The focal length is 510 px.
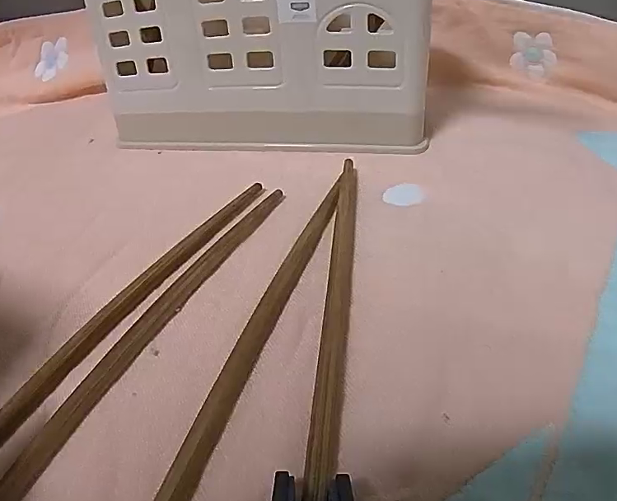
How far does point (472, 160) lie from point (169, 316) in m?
0.181

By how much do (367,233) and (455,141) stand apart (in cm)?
11.1

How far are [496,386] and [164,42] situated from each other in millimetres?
235

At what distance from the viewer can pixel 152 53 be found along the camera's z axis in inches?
10.29

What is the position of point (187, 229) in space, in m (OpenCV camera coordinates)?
(-0.053, -0.010, 0.222)

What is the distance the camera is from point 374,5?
0.743 ft

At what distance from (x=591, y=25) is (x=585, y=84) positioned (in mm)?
49

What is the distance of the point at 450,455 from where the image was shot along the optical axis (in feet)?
0.417

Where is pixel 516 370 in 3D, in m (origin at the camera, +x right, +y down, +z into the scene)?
(0.067, 0.036, 0.150)

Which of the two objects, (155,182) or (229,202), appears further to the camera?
(155,182)

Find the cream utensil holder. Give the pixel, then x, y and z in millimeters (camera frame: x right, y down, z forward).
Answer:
(266, 23), at (-20, -116, 239)

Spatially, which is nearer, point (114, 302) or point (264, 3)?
point (114, 302)

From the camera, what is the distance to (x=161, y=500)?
0.117m

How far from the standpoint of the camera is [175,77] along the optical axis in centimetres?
26.8

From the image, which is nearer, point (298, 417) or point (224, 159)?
point (298, 417)

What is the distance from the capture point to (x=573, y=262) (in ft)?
0.637

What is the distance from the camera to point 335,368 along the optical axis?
15.1cm

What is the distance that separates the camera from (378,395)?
5.70 inches
